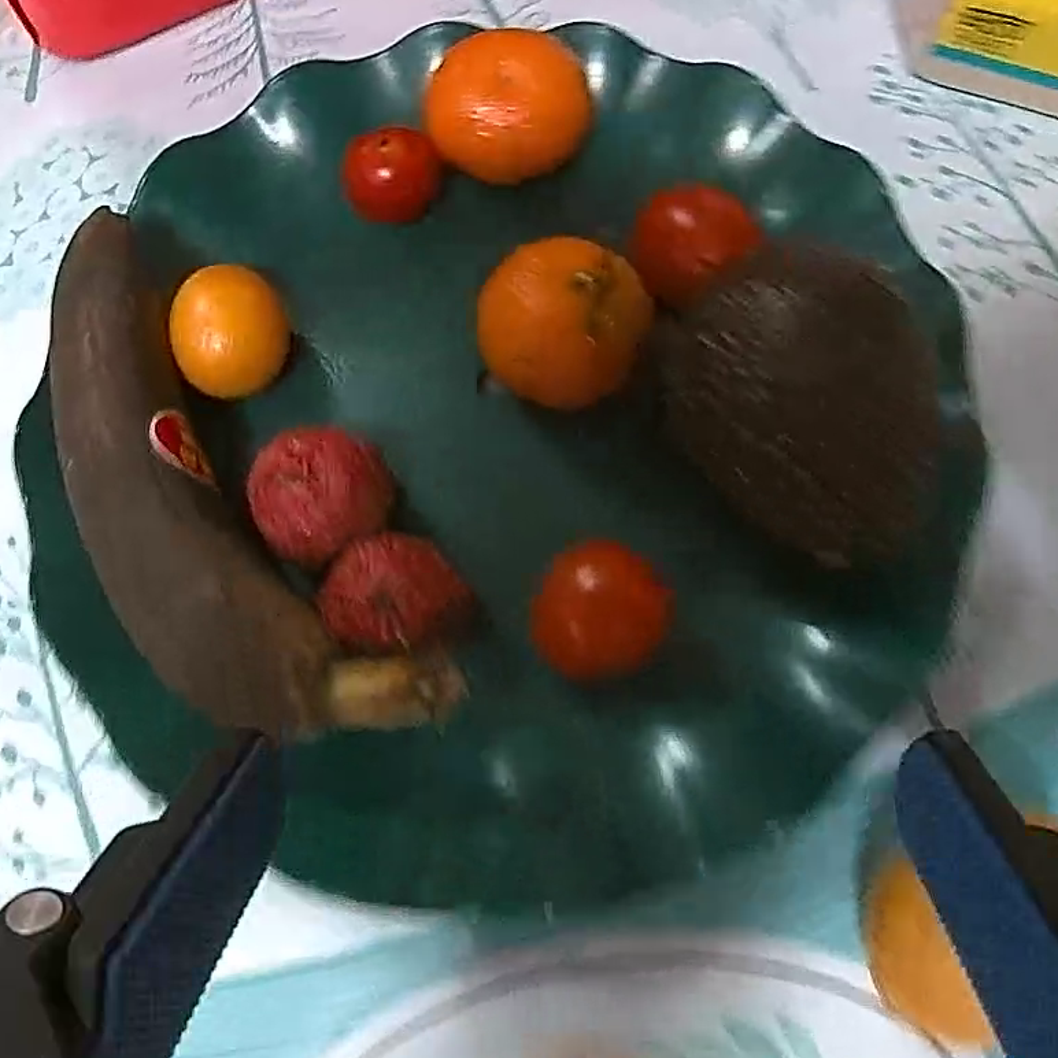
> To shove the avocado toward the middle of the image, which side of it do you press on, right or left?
Right.
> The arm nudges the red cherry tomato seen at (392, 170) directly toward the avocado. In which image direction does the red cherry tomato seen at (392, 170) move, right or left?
Right.
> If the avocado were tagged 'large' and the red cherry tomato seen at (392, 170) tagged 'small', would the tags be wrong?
No.
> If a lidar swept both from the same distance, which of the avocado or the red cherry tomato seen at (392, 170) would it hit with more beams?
The avocado.
